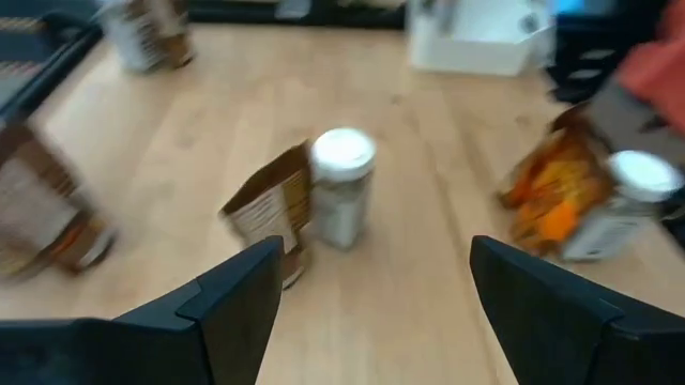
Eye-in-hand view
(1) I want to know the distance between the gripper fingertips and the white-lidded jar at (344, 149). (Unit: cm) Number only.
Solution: 15.6
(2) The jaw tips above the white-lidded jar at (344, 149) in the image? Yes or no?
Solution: no
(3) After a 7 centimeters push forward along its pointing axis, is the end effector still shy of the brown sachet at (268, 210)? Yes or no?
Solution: yes
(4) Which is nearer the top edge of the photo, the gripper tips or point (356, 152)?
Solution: point (356, 152)
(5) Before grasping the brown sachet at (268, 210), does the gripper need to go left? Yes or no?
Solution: yes
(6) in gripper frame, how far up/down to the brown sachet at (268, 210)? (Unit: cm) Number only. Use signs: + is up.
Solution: -3.3
